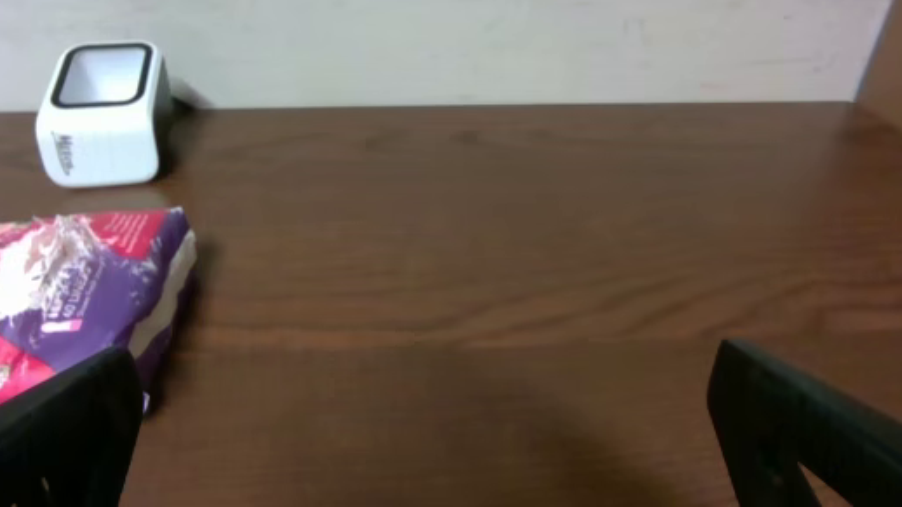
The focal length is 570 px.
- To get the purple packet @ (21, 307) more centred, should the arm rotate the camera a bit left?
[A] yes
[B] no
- [A]
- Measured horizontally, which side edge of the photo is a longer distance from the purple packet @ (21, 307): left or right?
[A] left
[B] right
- [B]
